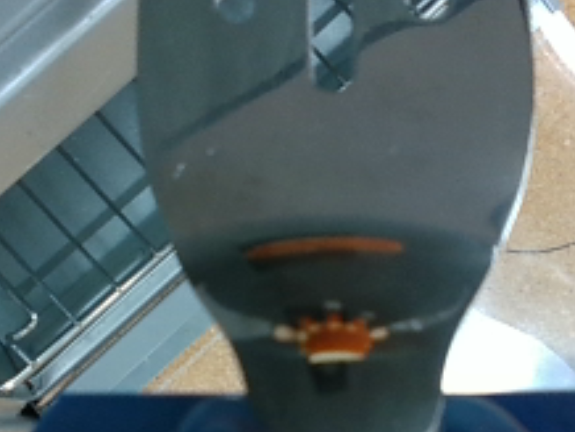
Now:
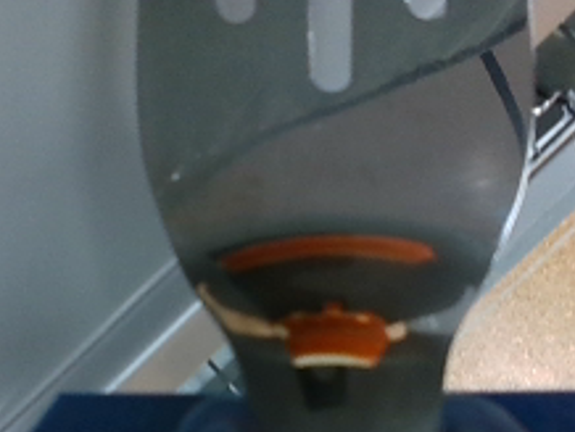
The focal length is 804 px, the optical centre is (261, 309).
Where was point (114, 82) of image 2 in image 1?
out of view
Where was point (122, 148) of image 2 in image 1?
out of view
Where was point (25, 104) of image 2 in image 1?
out of view
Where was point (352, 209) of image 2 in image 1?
moved
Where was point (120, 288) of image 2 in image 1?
out of view
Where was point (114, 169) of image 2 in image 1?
out of view
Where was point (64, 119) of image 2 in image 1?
out of view
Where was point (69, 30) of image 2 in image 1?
out of view
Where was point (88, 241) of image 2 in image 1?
out of view
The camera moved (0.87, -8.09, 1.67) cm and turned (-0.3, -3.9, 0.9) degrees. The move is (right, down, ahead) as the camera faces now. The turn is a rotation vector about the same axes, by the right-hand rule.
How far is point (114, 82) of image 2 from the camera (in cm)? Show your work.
Match in image 1: out of view, so can't triangulate
Depth: about 15.8 cm
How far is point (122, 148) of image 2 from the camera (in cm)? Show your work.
Match in image 1: out of view, so can't triangulate
Depth: about 15.8 cm
